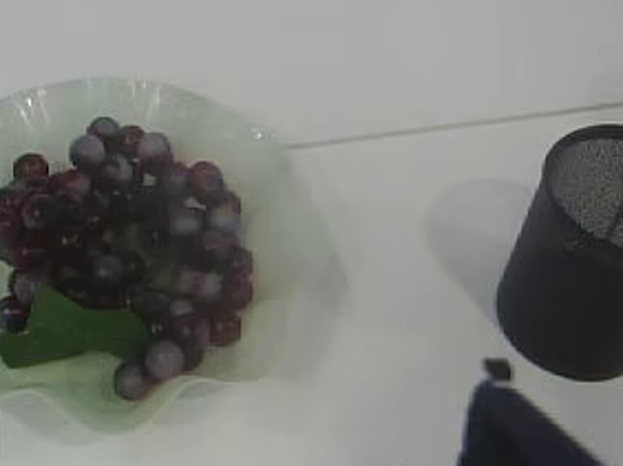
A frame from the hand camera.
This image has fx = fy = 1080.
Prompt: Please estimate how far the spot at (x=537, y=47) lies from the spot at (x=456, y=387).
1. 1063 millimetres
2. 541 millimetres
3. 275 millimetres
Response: 3. 275 millimetres

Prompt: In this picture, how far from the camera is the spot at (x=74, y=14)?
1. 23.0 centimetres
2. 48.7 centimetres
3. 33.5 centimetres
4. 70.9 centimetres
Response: 4. 70.9 centimetres

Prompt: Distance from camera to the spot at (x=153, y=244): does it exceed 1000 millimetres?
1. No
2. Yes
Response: 1. No

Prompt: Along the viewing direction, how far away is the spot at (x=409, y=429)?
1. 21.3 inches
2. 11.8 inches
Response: 1. 21.3 inches

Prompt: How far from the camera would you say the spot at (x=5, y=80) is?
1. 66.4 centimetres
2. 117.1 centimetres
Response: 1. 66.4 centimetres

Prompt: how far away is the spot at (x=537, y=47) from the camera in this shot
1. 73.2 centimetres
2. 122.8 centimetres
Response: 1. 73.2 centimetres

